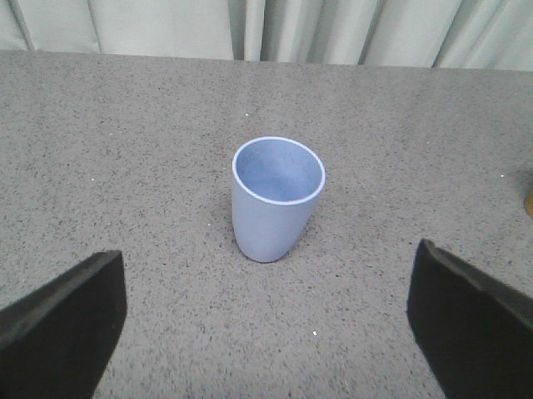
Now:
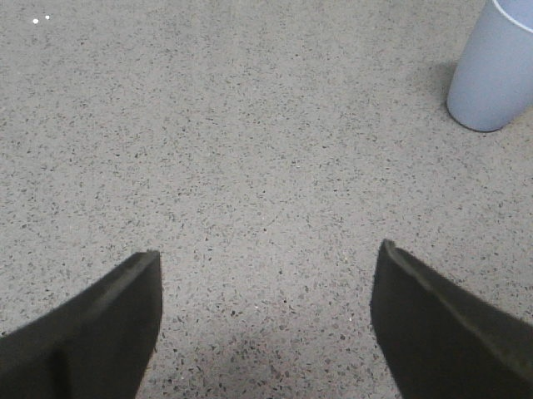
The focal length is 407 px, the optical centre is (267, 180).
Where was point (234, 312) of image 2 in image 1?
out of view
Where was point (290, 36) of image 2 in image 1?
hidden
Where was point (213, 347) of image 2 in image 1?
out of view
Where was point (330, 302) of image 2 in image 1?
out of view
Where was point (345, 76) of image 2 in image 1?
[360, 210]
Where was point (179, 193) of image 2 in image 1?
[211, 305]
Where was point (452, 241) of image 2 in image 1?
hidden
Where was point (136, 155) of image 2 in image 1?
[179, 266]
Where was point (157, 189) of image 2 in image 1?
[193, 299]
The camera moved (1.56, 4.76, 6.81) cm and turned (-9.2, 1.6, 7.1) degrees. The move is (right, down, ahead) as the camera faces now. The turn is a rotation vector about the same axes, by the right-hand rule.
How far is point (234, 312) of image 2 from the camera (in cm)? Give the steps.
Same point in image 1: out of view, so can't triangulate
Estimated depth ≈ 25.6 cm
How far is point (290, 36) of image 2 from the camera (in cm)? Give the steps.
Same point in image 1: hidden, so can't triangulate
Estimated depth ≈ 42.6 cm
